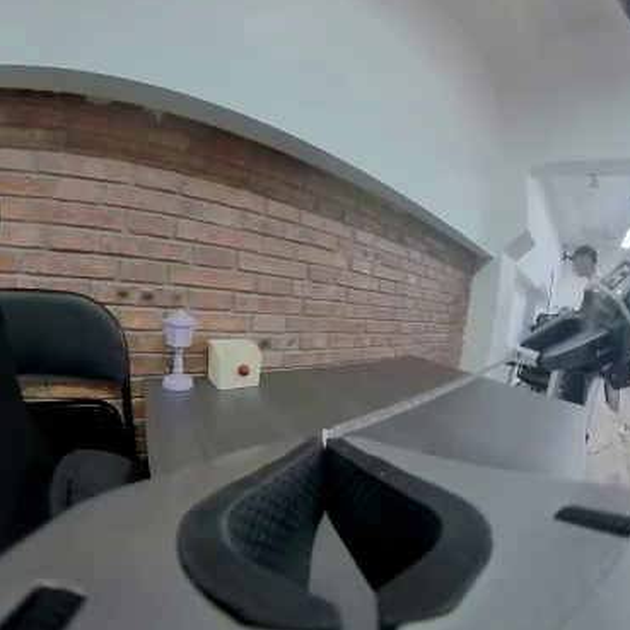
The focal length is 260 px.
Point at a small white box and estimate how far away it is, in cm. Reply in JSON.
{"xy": [233, 361], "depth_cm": 61.9}
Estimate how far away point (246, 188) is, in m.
0.70
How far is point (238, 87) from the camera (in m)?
0.50
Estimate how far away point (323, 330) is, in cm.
93.2
